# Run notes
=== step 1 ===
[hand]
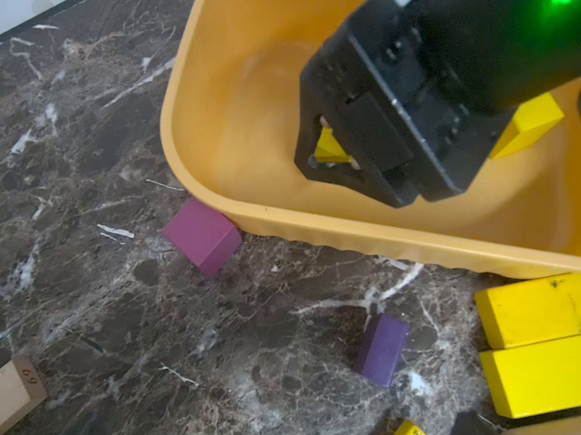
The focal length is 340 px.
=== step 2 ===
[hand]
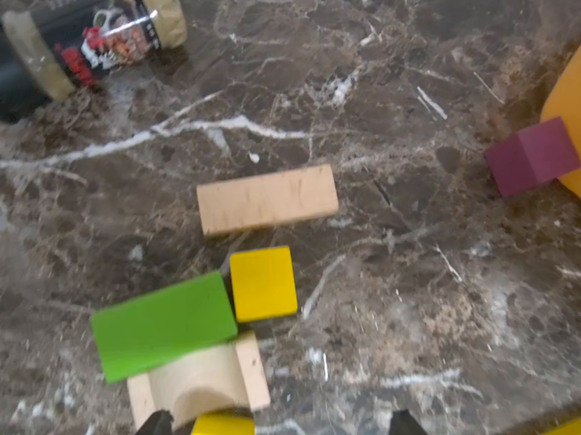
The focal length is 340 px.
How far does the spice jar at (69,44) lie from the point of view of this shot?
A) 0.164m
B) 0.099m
A) 0.164m
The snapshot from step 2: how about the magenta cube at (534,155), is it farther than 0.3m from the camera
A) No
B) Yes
A) No
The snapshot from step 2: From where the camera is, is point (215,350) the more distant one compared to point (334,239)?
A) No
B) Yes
A) No
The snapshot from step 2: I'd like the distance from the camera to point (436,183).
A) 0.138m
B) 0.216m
B) 0.216m
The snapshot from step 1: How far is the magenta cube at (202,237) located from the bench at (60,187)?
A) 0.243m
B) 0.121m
B) 0.121m
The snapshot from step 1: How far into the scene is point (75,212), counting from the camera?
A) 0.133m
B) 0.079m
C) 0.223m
C) 0.223m
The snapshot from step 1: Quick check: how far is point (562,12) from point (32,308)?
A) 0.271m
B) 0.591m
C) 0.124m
A) 0.271m
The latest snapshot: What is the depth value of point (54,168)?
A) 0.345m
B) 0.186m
B) 0.186m
